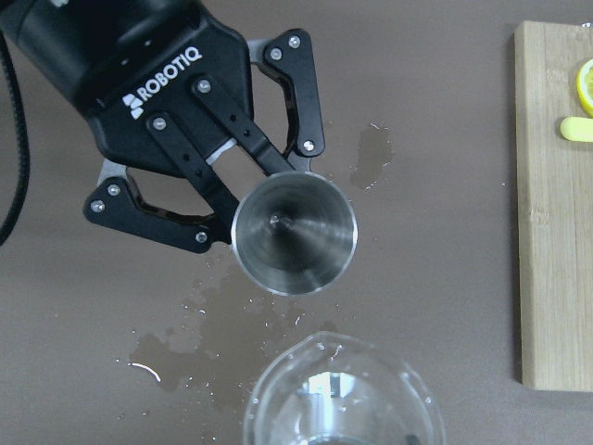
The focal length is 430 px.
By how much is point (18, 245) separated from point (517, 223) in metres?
0.436

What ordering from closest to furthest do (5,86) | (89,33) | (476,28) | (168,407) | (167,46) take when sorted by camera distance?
(89,33) → (167,46) → (168,407) → (5,86) → (476,28)

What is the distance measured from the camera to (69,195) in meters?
0.371

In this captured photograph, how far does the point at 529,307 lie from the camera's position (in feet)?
1.189

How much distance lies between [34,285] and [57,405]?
100 millimetres

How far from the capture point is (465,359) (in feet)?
1.204

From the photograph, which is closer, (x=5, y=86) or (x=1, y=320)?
(x=1, y=320)

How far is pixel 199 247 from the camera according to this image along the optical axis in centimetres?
19.9

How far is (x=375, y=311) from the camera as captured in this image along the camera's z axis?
36.9 cm

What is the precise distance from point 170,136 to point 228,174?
0.637 ft

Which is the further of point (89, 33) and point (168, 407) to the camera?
point (168, 407)

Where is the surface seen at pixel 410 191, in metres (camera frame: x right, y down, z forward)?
(0.101, -0.027, 0.386)

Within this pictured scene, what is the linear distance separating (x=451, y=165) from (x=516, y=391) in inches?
8.01

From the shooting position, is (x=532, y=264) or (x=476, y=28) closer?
(x=532, y=264)

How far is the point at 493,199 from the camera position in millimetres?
389

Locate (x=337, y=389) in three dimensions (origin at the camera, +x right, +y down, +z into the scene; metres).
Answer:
(0.033, 0.139, 0.352)

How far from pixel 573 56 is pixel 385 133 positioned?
0.187 meters

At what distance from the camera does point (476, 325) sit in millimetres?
371

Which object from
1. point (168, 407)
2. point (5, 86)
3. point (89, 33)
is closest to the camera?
point (89, 33)

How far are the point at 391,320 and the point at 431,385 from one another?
6.3cm

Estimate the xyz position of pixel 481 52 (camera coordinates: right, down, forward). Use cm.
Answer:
(17.6, -16.1, 40.9)

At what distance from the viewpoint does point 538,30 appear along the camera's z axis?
395 millimetres

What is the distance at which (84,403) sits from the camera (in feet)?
1.138
